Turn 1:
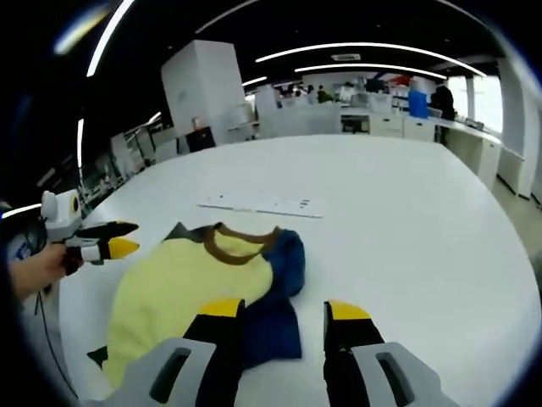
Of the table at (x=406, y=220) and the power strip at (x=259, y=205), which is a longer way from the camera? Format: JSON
{"answer": "power strip"}

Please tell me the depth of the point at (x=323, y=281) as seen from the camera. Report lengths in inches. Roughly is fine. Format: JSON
{"answer_in": 7}

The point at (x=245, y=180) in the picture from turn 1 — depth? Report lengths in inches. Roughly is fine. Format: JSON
{"answer_in": 17}

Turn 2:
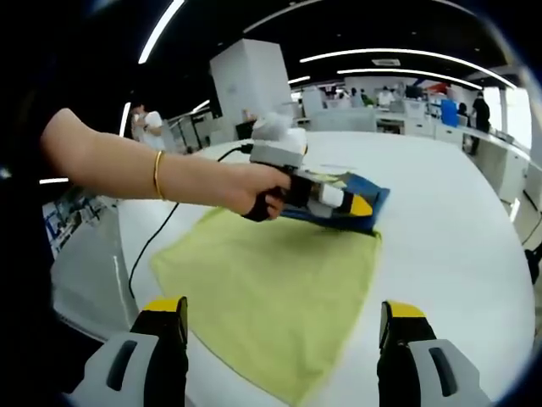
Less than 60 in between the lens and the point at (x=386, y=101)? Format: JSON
{"answer": false}

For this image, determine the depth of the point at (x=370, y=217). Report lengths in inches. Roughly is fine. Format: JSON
{"answer_in": 10}

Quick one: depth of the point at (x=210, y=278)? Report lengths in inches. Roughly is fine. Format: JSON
{"answer_in": 9}

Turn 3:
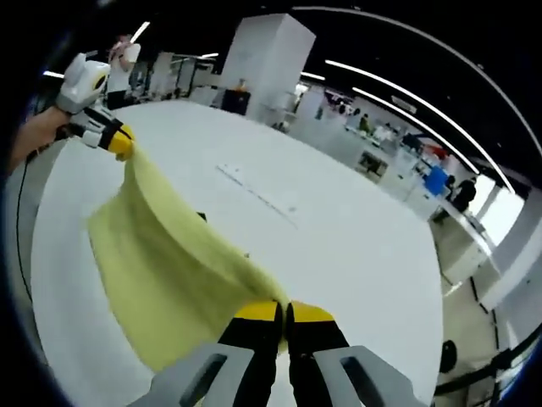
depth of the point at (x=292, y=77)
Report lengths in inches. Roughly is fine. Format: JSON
{"answer_in": 98}

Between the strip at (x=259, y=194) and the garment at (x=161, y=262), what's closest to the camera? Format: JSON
{"answer": "garment"}

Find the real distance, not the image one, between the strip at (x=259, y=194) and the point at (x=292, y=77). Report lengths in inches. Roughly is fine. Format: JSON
{"answer_in": 127}

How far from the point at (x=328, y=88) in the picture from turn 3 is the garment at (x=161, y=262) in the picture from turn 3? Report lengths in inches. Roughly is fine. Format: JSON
{"answer_in": 236}

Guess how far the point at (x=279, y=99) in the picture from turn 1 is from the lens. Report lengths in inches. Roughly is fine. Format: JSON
{"answer_in": 78}

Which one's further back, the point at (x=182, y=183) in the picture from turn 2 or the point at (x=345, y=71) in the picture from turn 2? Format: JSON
{"answer": "point at (x=345, y=71) in the picture from turn 2"}

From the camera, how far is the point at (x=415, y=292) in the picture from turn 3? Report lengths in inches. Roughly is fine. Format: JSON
{"answer_in": 12}

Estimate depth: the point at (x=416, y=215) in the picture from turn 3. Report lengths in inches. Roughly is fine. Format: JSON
{"answer_in": 26}

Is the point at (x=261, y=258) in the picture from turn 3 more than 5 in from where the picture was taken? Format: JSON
{"answer": true}

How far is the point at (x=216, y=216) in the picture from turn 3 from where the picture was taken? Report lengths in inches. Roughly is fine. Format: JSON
{"answer_in": 12}

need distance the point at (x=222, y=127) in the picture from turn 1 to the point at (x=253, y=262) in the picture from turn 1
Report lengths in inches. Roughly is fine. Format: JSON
{"answer_in": 112}

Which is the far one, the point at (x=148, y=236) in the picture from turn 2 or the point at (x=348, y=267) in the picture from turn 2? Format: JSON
{"answer": "point at (x=148, y=236) in the picture from turn 2"}

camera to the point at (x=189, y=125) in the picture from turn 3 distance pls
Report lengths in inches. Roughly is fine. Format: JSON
{"answer_in": 27}

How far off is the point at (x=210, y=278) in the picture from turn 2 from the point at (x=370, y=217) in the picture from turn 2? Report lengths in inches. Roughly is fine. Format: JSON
{"answer_in": 10}

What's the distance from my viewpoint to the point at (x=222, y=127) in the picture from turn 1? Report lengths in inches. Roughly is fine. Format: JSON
{"answer_in": 98}

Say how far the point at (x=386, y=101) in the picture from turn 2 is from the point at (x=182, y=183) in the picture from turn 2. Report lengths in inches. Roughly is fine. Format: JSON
{"answer_in": 207}

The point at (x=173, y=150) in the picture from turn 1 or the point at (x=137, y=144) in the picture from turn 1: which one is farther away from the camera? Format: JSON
{"answer": "point at (x=137, y=144) in the picture from turn 1"}

